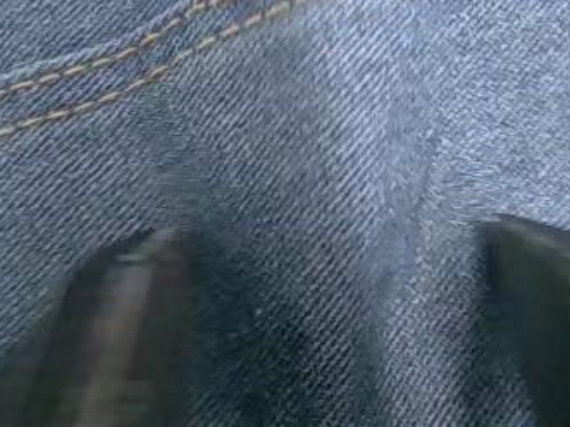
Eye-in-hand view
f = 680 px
Give me the depth of the surface at (154, 190). No need to be exact. Reply in plain English. Answer: The depth is 4 inches.
camera to the surface at (71, 85) distance pls
No need to be exact. Reply in plain English. Answer: Looks like 4 inches.
The surface at (138, 283) is how far from the camera? No need to be exact. Reply in plain English. Answer: The camera is 3 inches from the surface at (138, 283).
Depth to the surface at (386, 37), please. No need to be exact. Reply in plain English. Answer: I'd say 4 inches.
